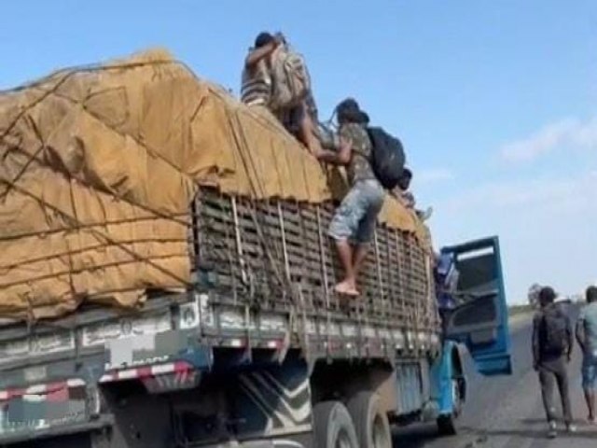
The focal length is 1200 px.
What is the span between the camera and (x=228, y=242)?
293 inches

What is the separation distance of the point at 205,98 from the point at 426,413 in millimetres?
6869

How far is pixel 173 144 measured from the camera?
24.0ft

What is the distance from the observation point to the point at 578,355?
2591 cm

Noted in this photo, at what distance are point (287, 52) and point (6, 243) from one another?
15.4ft

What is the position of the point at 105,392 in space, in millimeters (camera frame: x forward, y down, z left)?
(7121, 995, 1139)

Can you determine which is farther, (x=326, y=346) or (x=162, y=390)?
(x=326, y=346)

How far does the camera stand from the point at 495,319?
15797 millimetres

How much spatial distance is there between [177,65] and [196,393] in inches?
84.2

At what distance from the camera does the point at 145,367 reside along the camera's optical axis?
694 centimetres

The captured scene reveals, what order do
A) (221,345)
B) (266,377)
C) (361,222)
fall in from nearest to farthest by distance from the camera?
(221,345)
(266,377)
(361,222)

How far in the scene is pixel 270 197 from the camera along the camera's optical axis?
8.35m

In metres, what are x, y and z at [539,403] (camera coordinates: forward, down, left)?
(18.33, 2.73, -3.67)

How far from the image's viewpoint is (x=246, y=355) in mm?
7414

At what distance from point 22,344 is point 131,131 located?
1452mm

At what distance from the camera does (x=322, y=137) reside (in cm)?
1077

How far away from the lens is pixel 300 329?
840cm

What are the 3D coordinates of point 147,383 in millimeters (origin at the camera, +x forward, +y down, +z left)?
(7004, 925, 876)

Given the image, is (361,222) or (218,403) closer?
(218,403)

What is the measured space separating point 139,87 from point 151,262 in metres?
1.13

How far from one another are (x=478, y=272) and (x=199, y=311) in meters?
9.64

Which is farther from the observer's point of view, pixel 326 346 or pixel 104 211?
pixel 326 346

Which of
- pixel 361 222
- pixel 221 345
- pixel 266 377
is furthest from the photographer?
pixel 361 222
